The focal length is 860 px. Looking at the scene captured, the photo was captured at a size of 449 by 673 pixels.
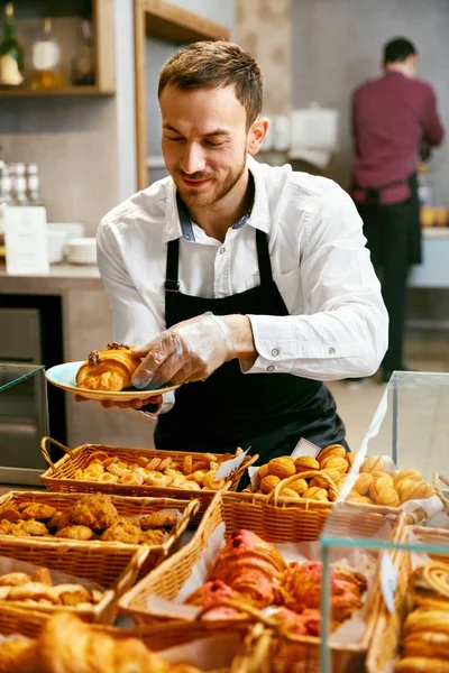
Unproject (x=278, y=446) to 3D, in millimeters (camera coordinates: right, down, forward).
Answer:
(129, 263, 2055)

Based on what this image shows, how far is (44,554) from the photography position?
128 cm

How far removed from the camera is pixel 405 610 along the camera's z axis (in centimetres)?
107

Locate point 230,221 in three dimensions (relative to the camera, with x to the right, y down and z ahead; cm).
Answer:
(1, -27, 206)

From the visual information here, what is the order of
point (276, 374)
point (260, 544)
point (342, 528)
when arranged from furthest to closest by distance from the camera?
1. point (276, 374)
2. point (260, 544)
3. point (342, 528)

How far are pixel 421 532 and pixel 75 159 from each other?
3286mm

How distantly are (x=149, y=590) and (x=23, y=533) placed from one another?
1.04 ft

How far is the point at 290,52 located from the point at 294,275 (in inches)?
189

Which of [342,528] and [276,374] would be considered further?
[276,374]

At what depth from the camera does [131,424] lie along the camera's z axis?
3369mm

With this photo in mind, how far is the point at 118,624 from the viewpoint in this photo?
1.20m

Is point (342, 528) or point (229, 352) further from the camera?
point (229, 352)

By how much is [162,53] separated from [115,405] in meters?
3.87

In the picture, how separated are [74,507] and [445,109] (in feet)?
18.2

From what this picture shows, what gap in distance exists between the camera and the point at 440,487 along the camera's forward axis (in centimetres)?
144

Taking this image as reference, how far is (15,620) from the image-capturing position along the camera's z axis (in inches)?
43.1

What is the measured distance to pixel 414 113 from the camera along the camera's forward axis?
5312mm

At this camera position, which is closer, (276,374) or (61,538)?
(61,538)

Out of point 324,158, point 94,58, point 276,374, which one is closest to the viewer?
point 276,374

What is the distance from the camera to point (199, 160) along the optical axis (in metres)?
1.77

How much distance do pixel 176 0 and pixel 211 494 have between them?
3.68 metres

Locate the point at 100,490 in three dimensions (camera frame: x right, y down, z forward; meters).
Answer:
(-0.22, 0.28, 1.55)

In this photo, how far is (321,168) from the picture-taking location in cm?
637
